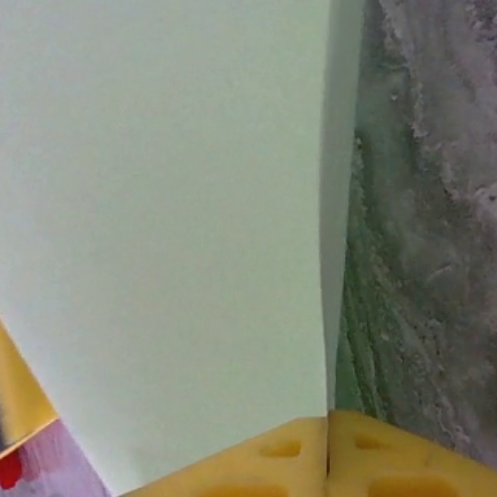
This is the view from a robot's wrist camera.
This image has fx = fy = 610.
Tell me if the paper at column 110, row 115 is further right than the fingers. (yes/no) no
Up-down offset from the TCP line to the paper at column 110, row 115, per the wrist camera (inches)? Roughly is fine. 2 inches up
